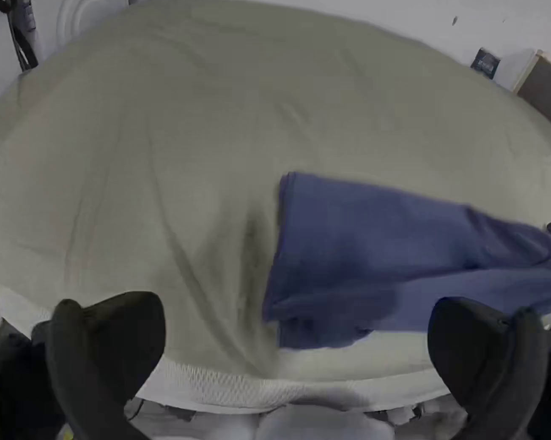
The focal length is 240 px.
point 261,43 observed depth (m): 0.409
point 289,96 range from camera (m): 0.320
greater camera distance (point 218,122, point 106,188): point 218,122
